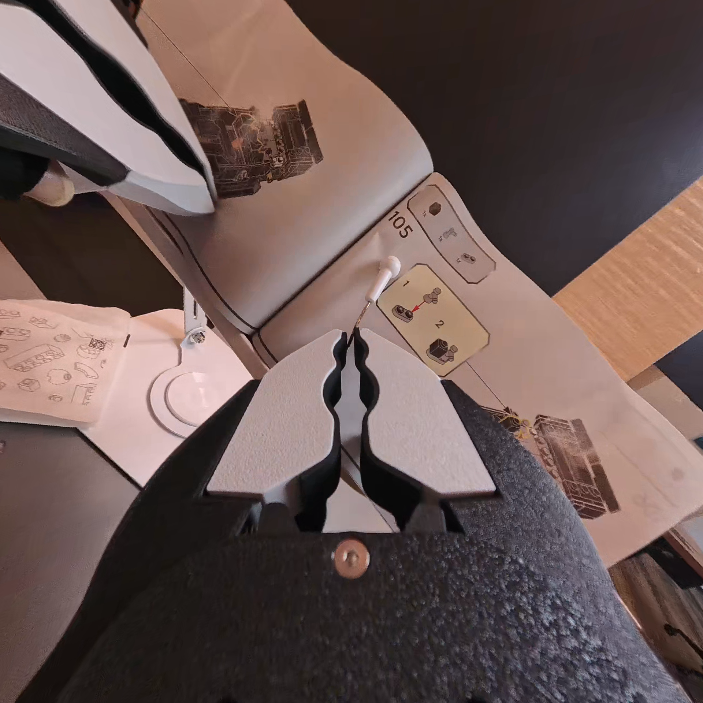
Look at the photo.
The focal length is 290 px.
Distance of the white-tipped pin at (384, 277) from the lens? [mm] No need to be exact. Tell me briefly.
About 144 millimetres from the camera.
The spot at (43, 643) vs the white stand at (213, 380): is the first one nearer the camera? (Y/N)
Y
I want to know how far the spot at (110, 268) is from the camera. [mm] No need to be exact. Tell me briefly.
334 millimetres.
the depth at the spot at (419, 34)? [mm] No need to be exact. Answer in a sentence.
Its depth is about 148 millimetres.
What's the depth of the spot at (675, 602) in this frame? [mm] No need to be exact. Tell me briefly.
3035 millimetres from the camera.
